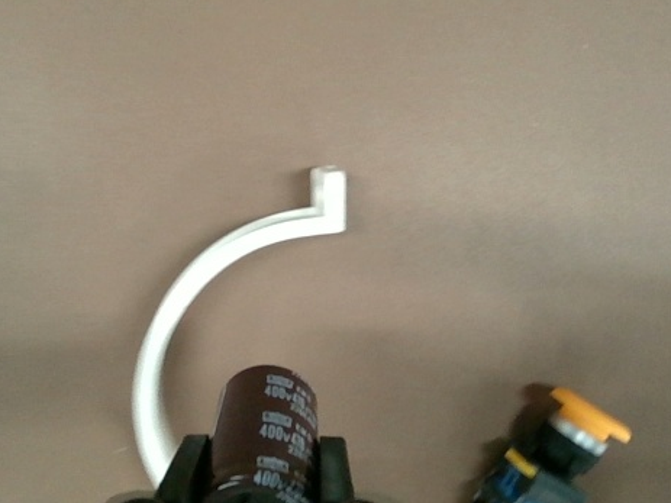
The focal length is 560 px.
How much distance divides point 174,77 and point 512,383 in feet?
0.687

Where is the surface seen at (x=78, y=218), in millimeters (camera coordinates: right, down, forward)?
(-106, -14, 226)

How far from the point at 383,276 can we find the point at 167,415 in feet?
0.376

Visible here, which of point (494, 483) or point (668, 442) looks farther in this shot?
point (668, 442)

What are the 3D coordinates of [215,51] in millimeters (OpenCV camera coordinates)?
(-50, -83, 233)

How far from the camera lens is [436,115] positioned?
257 millimetres

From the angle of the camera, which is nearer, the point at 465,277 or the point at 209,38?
the point at 209,38

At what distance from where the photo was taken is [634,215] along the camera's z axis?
0.283 metres

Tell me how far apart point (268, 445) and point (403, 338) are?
0.143 metres

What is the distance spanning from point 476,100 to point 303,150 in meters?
0.082

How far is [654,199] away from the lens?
0.285 meters

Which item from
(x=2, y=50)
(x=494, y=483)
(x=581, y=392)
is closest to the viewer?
(x=2, y=50)

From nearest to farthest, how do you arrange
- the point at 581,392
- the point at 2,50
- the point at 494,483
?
the point at 2,50, the point at 494,483, the point at 581,392

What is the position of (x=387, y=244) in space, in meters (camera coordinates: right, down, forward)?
(0.023, -0.003, 0.257)

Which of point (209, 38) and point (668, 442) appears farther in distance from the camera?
point (668, 442)

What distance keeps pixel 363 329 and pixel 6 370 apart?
0.155 m

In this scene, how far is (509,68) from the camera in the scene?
0.862 feet

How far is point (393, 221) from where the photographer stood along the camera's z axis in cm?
25.6

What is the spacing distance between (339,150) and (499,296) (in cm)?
10.3

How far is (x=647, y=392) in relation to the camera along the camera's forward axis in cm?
29.3

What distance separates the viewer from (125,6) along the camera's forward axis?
224 millimetres

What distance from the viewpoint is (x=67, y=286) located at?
0.227 meters

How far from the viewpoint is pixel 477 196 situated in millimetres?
265
